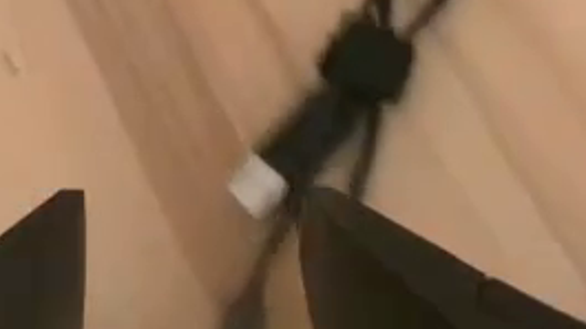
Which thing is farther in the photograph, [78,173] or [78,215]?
[78,173]

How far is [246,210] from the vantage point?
0.658 ft

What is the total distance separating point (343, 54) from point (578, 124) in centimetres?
6.5

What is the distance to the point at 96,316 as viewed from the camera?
0.192 metres

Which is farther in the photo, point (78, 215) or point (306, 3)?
point (306, 3)

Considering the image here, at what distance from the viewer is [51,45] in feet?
0.678

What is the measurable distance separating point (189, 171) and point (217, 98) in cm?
2.3

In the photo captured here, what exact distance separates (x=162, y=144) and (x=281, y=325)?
0.058 meters

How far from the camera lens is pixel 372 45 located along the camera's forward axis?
193 mm

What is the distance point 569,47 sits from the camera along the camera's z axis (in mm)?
214

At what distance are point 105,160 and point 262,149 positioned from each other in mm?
45

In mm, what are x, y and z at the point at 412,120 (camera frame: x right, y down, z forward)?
(31, -13, 208)

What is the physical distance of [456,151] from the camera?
20.6cm

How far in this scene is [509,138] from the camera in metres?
0.208

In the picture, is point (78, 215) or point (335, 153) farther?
point (335, 153)

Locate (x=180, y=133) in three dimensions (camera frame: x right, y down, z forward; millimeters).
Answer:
(-32, -9, 204)

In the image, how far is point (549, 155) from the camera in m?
0.207
